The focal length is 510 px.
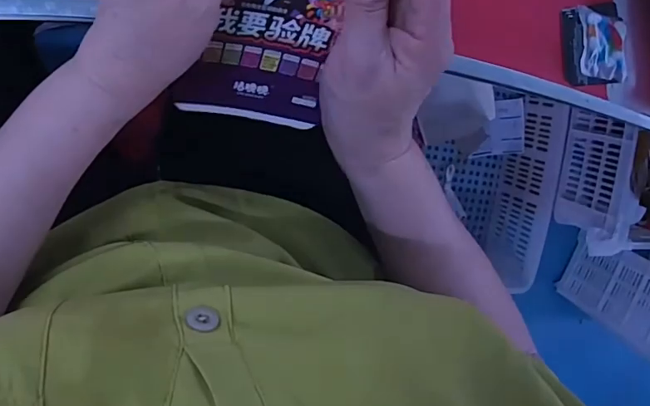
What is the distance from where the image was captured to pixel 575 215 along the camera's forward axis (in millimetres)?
988

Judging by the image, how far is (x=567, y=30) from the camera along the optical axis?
1.231 feet

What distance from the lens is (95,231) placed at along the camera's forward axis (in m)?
0.282

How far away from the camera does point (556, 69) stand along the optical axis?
1.249ft

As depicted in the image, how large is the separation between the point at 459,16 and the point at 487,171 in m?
0.889

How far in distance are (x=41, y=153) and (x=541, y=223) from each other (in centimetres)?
105.7

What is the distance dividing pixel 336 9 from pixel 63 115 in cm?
14.2

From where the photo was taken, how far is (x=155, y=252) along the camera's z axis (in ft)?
0.801

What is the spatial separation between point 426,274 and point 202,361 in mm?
174

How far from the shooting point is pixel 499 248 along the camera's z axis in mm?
1181

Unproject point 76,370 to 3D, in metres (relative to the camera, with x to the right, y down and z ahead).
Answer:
(-0.082, 0.059, 0.153)

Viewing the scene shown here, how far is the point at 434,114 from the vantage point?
1.041 m

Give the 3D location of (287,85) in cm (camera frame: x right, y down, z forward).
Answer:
(-1.9, -6.3, 27.1)

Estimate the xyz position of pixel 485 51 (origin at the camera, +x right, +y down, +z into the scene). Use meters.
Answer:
(0.124, -0.108, 0.357)

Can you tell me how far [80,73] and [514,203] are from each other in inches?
43.04

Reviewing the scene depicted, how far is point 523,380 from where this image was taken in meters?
0.206

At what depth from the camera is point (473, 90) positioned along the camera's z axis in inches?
41.93

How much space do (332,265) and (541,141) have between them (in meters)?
0.917
